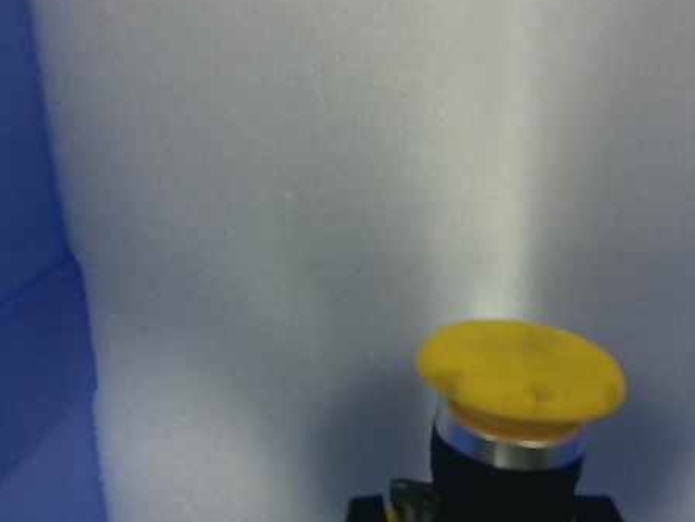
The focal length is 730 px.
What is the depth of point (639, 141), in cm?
15.9
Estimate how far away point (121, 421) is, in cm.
17.9
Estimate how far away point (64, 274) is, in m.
0.160
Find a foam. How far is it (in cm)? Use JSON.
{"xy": [352, 128], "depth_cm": 15.8}
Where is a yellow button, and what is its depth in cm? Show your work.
Pixel: (514, 377)
Edge pixels: (421, 374), (624, 383)
Apparent size = √((624 − 421)² + (383 − 374)²) = 203 px
Actual size ≈ 4.0 cm
Distance = focal length × actual size ÷ apparent size = 730 × 4.0 ÷ 203 = 14.4 cm
